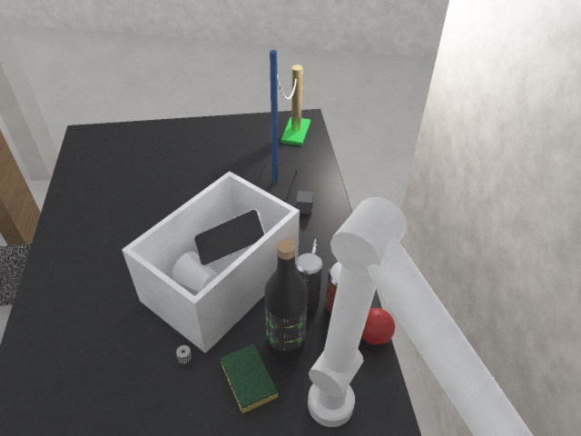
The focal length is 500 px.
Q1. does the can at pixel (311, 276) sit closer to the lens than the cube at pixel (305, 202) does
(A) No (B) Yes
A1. B

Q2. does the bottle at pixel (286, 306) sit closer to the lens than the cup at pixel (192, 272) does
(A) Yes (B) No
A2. A

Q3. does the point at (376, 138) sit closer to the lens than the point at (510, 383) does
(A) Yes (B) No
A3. B

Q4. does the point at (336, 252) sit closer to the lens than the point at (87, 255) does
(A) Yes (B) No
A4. A

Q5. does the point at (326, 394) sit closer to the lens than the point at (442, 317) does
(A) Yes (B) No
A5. B

